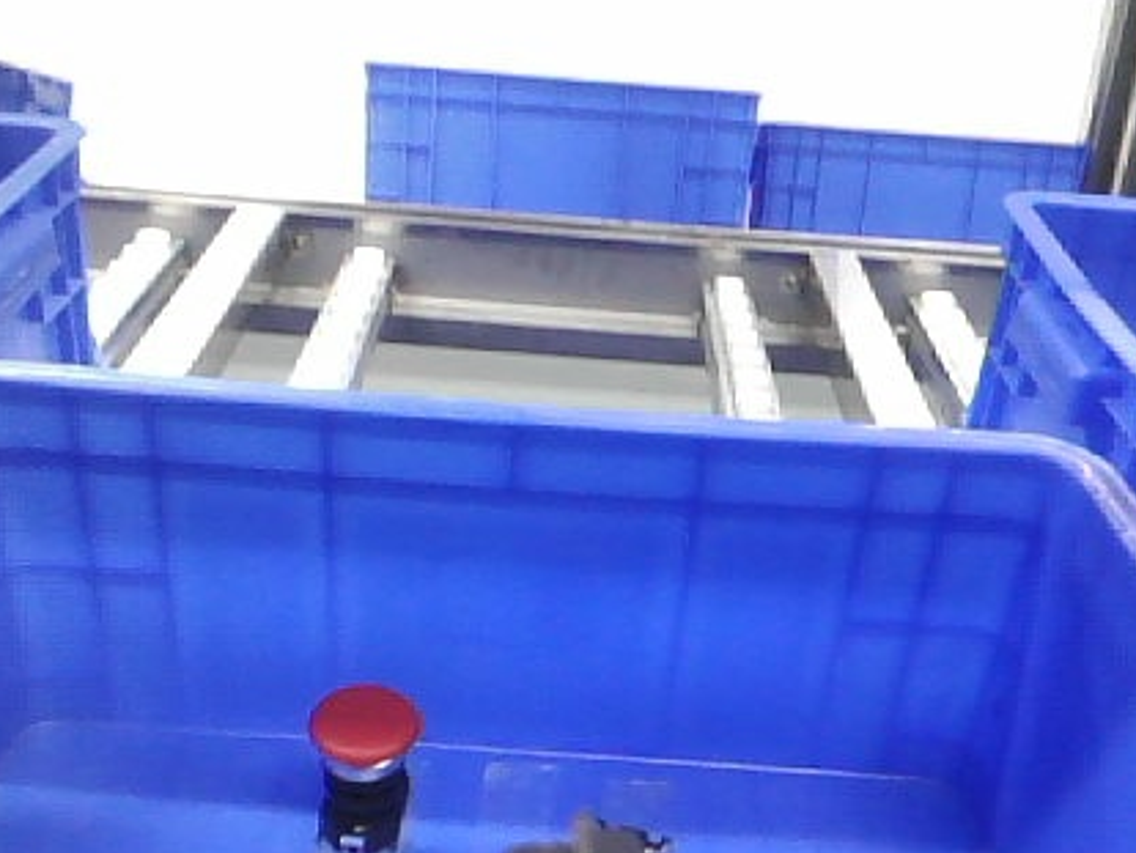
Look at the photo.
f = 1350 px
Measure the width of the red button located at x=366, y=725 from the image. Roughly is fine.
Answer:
The red button located at x=366, y=725: about 37 mm.
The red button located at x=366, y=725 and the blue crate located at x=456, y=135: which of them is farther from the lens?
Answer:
The blue crate, I'd say.
